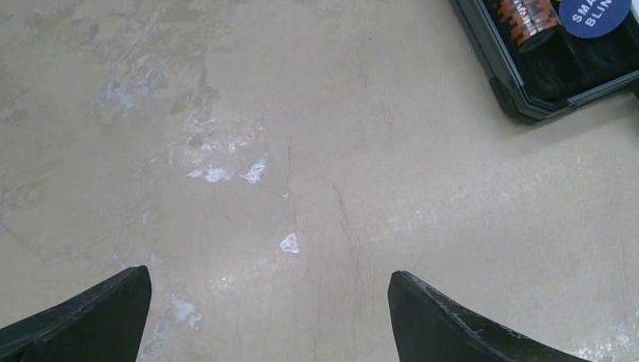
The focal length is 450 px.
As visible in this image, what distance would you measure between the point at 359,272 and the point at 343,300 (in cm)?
2.7

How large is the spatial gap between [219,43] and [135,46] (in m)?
0.084

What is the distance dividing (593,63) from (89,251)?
44.9 cm

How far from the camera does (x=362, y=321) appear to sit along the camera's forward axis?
36.9 cm

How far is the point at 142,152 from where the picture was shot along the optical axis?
1.332 feet

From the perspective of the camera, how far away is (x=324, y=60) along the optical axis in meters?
0.406

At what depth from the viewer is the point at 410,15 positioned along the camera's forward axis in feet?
1.333

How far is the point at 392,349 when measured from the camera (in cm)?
36.4

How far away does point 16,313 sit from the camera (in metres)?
0.391

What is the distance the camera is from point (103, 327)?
10.5 cm

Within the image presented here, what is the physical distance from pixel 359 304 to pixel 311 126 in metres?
0.158

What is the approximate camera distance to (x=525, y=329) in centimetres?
35.9

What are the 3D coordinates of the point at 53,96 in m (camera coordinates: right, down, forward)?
(-0.260, -0.082, 0.422)

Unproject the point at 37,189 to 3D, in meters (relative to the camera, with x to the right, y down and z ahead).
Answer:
(-0.269, 0.008, 0.409)

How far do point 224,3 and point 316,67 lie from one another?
11.0 cm

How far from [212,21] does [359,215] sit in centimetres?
22.7

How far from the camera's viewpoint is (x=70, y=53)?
428 mm

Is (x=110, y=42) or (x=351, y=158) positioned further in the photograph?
(x=110, y=42)

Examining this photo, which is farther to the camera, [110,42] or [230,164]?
[110,42]

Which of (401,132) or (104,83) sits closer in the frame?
(401,132)

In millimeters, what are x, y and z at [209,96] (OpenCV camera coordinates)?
(-102, -77, 409)
